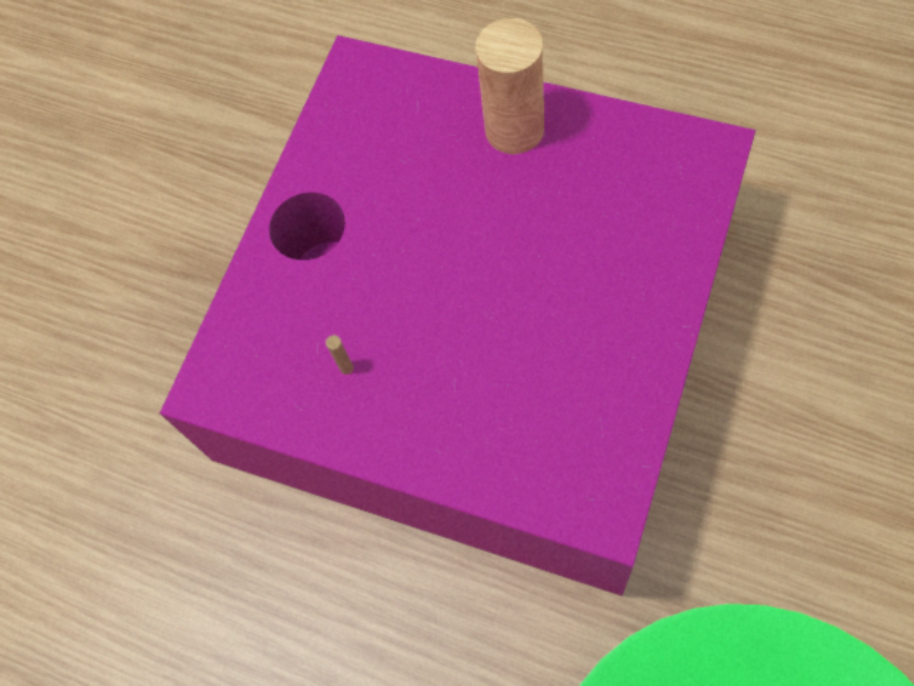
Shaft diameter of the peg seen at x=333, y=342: 0.6 centimeters
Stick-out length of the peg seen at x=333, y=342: 2.7 centimeters
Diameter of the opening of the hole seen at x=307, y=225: 3.4 centimeters
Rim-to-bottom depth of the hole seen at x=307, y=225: 4.6 centimeters
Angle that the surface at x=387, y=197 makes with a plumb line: 90 deg
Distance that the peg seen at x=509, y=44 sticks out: 5.7 centimeters
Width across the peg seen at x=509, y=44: 2.6 centimeters
